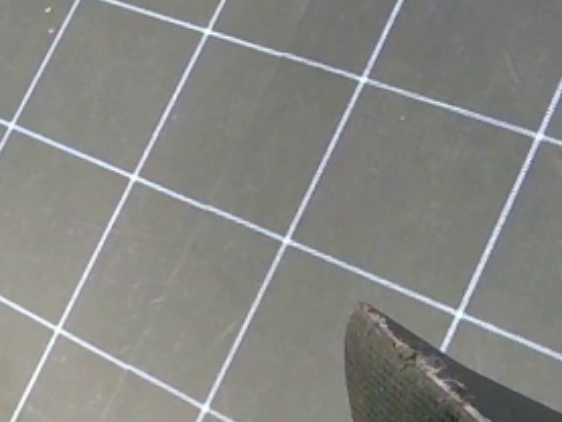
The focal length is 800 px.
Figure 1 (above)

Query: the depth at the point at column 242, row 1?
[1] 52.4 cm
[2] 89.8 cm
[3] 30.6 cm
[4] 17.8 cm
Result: 1
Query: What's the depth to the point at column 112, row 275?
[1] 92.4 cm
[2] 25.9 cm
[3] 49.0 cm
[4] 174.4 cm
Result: 3
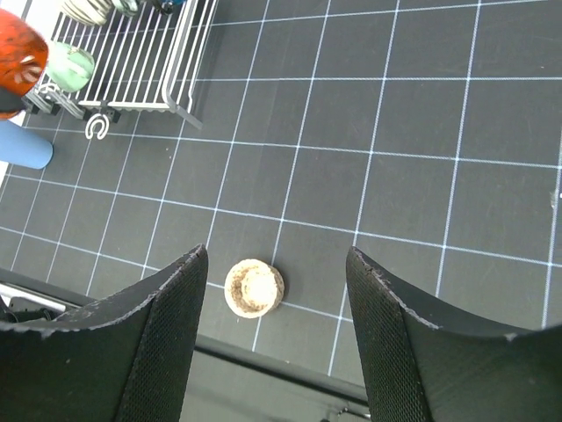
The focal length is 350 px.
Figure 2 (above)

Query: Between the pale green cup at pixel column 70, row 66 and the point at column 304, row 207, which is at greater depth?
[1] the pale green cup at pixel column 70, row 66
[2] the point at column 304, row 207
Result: 1
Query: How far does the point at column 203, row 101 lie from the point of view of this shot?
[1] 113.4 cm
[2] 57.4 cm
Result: 2
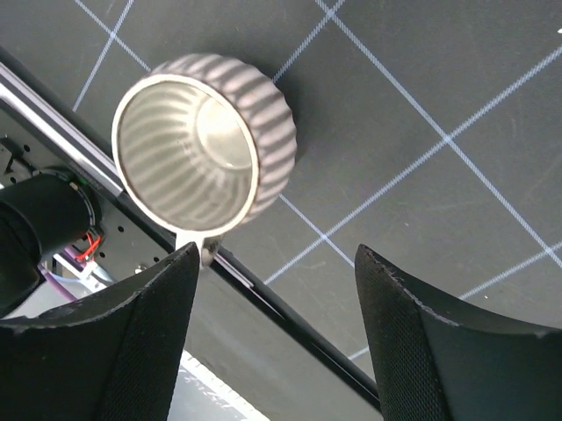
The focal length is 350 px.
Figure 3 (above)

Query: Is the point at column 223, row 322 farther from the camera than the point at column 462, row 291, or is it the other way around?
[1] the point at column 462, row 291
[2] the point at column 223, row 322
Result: 2
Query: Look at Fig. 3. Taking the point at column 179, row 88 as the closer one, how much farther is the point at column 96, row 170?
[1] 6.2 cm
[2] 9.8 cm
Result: 2
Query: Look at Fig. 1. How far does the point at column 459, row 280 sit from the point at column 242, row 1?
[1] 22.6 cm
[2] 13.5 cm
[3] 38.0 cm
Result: 1
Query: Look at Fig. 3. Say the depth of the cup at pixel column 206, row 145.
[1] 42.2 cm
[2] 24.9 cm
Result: 2
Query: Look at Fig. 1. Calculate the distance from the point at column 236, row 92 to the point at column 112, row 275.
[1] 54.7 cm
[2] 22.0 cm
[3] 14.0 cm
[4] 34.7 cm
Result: 3
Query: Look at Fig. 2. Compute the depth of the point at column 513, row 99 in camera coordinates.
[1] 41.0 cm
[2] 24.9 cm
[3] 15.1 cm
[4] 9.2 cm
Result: 1
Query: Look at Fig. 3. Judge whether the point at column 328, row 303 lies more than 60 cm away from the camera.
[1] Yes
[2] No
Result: 2
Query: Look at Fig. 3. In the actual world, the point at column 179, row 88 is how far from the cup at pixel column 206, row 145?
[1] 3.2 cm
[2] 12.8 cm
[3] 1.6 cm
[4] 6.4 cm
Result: 4
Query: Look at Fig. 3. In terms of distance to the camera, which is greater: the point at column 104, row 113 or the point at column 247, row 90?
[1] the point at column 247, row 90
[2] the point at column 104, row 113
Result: 2
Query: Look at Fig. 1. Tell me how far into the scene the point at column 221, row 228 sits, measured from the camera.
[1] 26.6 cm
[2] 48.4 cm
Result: 2
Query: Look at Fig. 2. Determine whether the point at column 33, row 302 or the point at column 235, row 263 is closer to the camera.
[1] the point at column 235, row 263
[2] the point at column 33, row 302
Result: 1
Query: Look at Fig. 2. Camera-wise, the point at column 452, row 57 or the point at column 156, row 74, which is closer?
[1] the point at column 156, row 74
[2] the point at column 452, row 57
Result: 2
